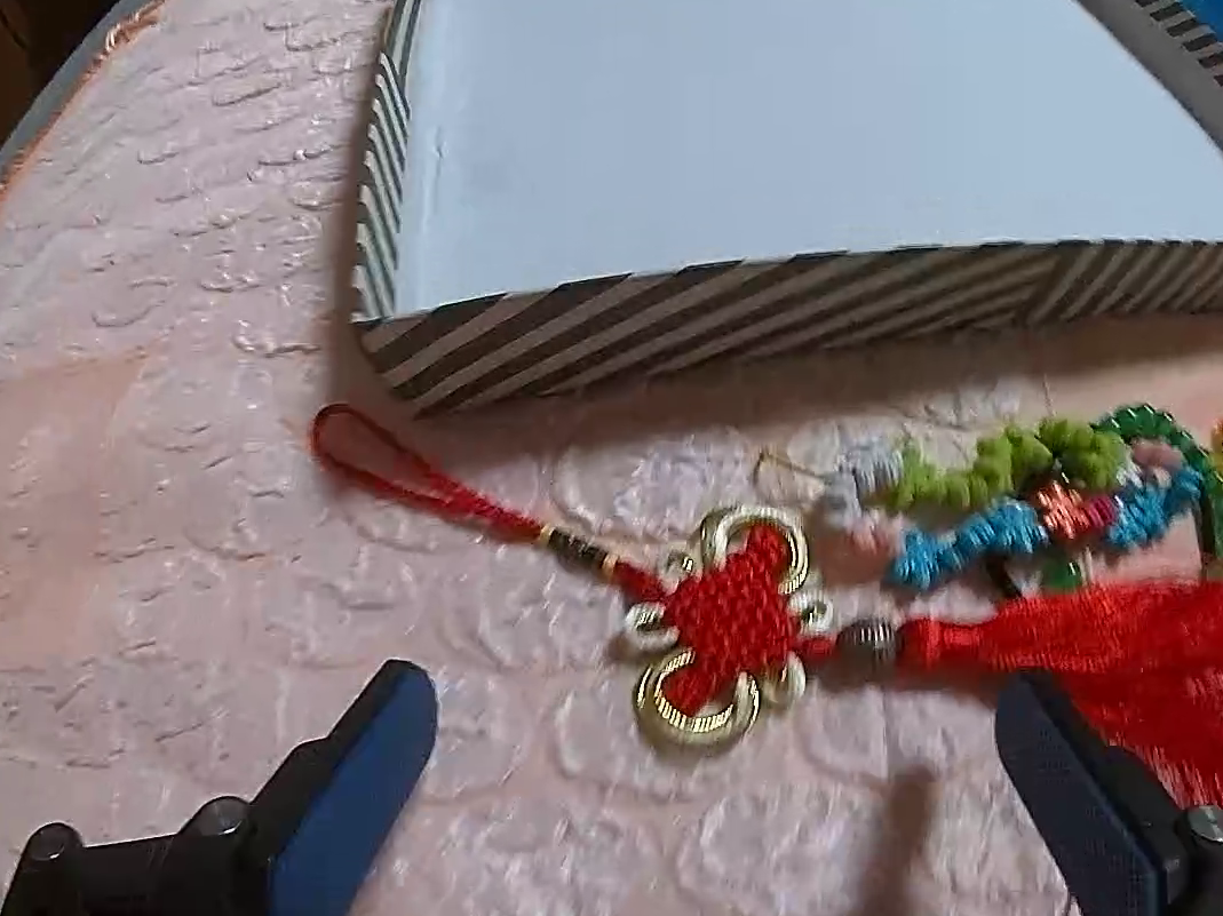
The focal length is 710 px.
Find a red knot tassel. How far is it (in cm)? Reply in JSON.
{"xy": [1177, 670], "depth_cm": 13.0}
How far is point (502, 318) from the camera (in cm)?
12.1
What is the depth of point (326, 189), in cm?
17.5
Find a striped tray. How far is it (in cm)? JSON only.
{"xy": [561, 222], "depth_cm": 16.9}
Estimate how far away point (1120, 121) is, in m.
0.215
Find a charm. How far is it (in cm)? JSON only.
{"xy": [732, 619], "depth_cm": 13.2}
